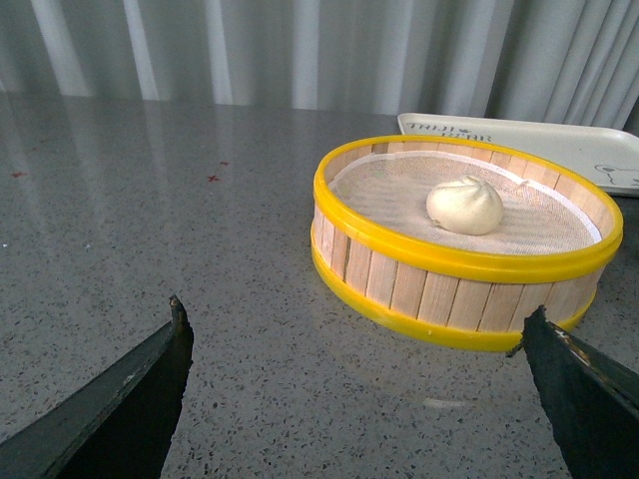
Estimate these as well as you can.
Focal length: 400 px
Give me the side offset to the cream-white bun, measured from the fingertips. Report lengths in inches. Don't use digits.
right by four inches

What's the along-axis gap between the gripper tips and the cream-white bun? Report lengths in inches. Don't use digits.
eight inches

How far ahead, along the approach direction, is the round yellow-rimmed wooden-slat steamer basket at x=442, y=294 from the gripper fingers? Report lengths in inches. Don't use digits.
four inches

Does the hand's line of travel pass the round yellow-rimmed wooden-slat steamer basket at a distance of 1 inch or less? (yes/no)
no

